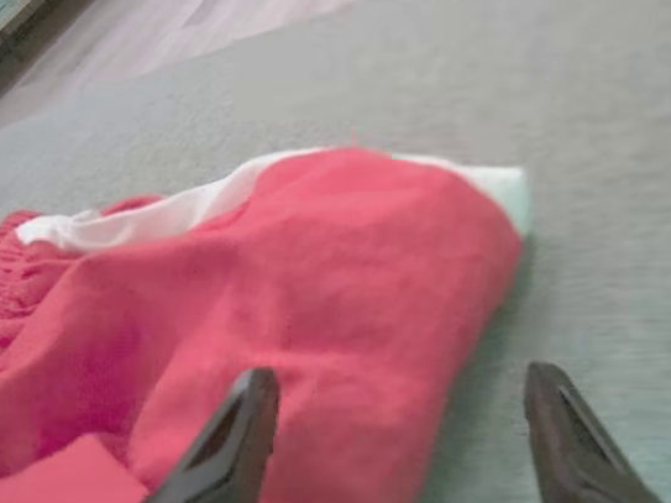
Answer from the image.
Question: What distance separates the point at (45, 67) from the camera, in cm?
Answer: ~222.7 cm

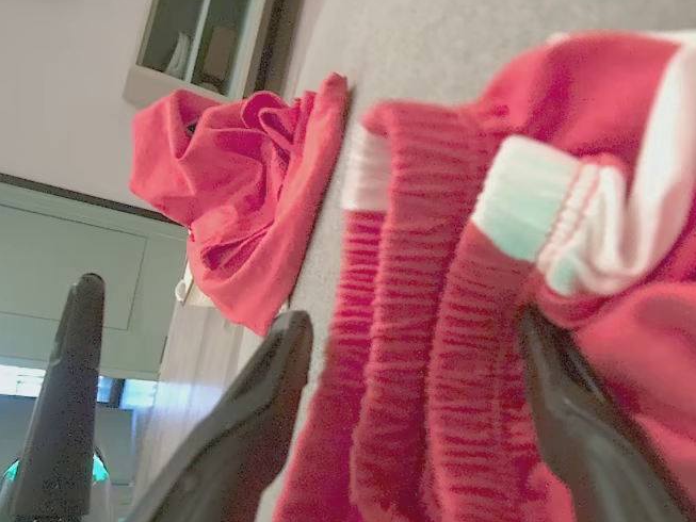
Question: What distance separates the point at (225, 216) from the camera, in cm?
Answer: ~35.1 cm

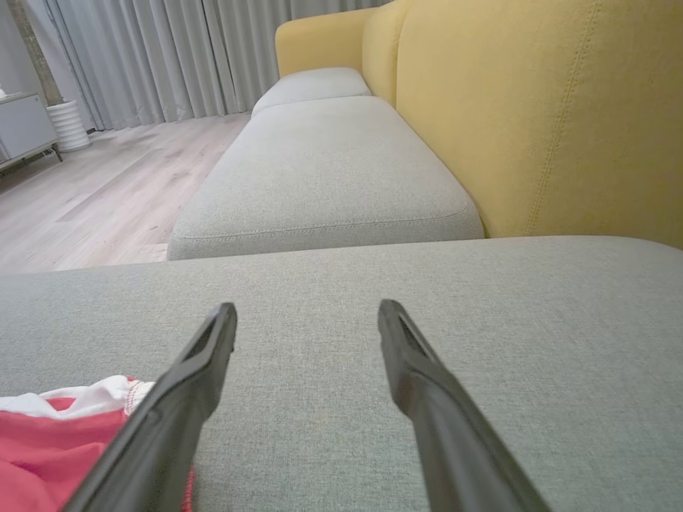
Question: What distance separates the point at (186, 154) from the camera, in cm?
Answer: ~233.0 cm

